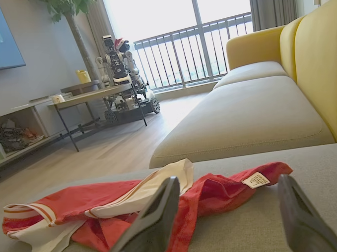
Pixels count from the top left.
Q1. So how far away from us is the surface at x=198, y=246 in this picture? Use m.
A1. 0.269 metres

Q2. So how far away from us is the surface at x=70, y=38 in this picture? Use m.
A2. 3.775 metres

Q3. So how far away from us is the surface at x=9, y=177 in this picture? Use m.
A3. 2.317 metres

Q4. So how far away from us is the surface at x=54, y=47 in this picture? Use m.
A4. 3.510 metres

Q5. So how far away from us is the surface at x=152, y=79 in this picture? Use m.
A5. 4.437 metres

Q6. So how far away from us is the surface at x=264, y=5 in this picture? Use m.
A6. 3.369 metres

